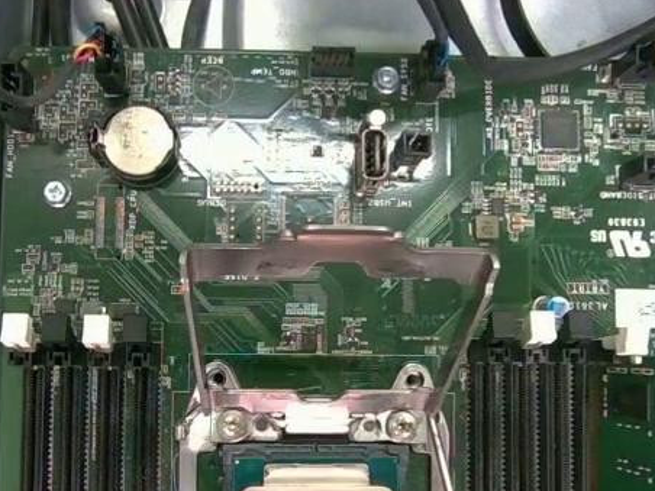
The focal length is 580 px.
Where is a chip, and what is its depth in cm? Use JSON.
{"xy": [557, 123], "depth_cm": 16.9}
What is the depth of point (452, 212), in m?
0.167
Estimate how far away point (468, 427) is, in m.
0.163
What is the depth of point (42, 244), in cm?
16.3
